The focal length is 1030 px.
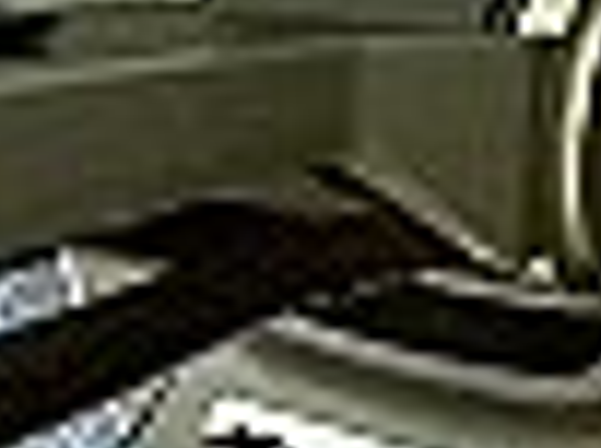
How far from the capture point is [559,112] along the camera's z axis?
33.2 centimetres

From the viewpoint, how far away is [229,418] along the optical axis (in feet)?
1.763

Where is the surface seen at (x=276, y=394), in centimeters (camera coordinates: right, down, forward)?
(-0.9, 8.3, 51.9)

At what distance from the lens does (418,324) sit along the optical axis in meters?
0.465

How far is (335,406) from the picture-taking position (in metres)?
0.500

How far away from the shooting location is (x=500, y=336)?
442 mm

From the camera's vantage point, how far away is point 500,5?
0.344m

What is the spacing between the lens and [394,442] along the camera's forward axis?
0.484 meters

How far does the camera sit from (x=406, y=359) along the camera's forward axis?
0.447m

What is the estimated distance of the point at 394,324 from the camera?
0.469 meters
